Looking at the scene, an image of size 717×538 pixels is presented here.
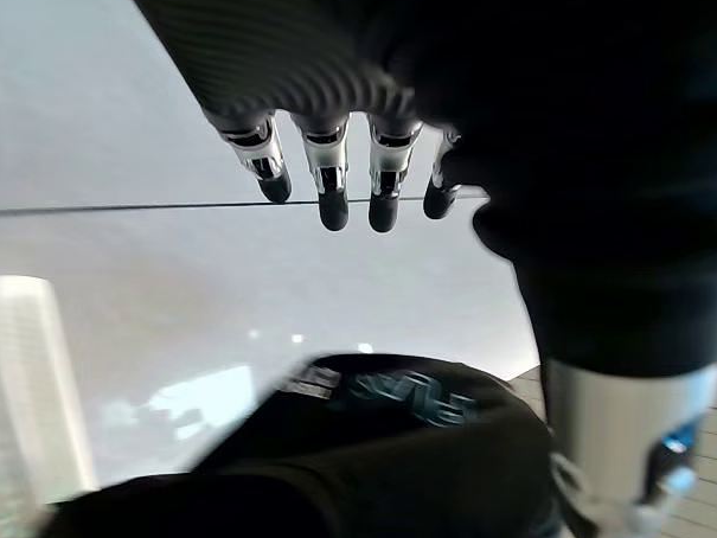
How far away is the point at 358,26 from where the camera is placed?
6.6 cm

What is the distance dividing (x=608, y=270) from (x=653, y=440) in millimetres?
43

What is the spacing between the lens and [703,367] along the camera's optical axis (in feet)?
0.212

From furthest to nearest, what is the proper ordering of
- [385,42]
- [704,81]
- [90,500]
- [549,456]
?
[549,456], [90,500], [385,42], [704,81]

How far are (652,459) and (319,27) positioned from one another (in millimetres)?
109

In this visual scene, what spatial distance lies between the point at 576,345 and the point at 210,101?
10.3 centimetres

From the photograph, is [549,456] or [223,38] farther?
[549,456]

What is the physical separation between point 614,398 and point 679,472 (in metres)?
0.026

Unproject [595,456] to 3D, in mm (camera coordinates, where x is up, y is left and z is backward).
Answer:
(-43, -54, -81)

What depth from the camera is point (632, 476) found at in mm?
79

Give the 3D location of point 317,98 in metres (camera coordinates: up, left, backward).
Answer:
(0.043, 0.011, -0.098)

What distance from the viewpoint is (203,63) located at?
0.270 feet

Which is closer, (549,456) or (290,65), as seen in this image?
(290,65)

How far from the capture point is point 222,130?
0.121 m

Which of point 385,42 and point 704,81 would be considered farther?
point 385,42

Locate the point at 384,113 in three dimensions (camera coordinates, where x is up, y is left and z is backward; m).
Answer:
(0.043, -0.007, -0.105)

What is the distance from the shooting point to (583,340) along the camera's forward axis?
7.0 centimetres

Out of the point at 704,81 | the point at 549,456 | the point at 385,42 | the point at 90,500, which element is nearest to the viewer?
the point at 704,81

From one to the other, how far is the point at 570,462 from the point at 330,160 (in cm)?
14.0

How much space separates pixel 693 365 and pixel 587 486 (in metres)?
0.043

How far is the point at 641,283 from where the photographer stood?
5.9 cm

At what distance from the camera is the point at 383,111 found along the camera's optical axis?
0.104 metres

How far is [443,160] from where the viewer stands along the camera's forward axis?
0.264 feet
